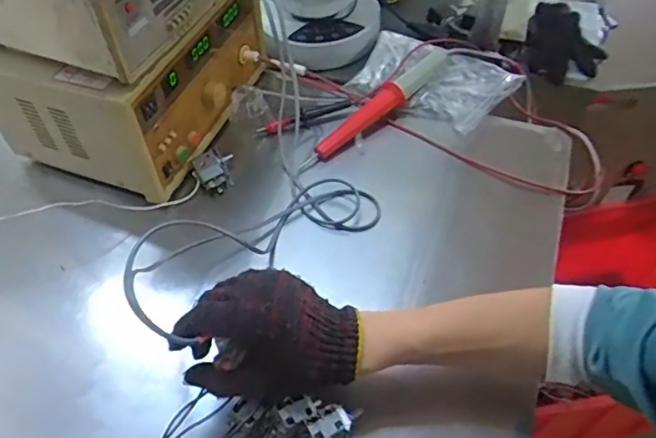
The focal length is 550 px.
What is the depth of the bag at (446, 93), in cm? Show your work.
Opposite edges: (346, 85), (522, 77)
Real size ≈ 26.2 cm
Size in the image = √((522 − 346)² + (85 − 77)²) = 176 px
Distance = focal length × real size / size in the image = 550 × 26.2 / 176 = 81.9 cm
